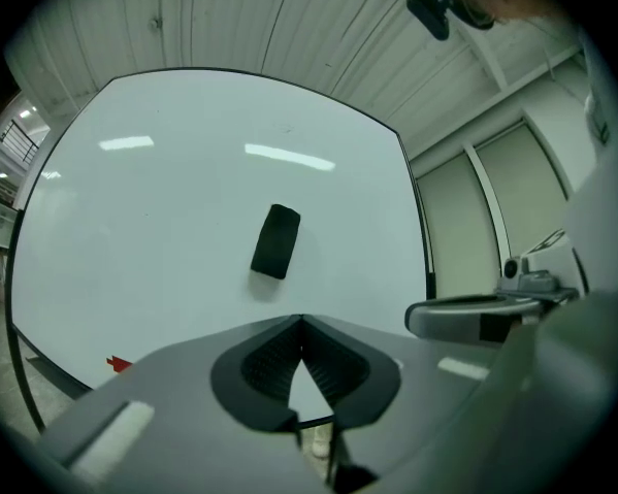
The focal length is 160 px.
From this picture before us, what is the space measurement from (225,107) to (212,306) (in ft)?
1.263

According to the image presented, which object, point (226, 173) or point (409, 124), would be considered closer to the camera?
point (226, 173)

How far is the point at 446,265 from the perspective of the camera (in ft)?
4.298

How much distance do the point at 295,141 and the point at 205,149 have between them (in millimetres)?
175

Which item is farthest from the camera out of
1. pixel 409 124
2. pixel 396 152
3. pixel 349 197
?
pixel 409 124

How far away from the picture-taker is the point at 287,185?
26.2 centimetres

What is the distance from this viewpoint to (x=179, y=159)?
0.630 feet

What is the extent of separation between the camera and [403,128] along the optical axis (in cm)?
129.8

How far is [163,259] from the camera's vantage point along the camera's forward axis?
0.170m

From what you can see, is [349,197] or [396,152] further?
[396,152]

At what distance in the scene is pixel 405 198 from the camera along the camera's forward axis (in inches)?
15.42

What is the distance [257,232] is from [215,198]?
86 mm

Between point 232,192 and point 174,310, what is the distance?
19.7cm

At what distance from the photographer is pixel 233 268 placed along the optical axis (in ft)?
0.687

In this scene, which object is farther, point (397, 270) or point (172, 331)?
point (397, 270)

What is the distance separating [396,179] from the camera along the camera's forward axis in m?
0.391

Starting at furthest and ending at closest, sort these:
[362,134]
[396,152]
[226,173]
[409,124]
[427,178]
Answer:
[427,178] → [409,124] → [396,152] → [362,134] → [226,173]

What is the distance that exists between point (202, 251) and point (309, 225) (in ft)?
0.565

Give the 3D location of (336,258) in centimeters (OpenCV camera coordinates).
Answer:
(5.0, 2.0, 27.6)

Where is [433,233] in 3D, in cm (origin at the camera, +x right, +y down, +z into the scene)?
(138.2, -13.8, 146.7)

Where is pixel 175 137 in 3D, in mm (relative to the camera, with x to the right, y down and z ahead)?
(-242, -199, 191)

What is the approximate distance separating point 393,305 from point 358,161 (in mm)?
346

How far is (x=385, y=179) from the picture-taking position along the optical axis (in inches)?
14.53
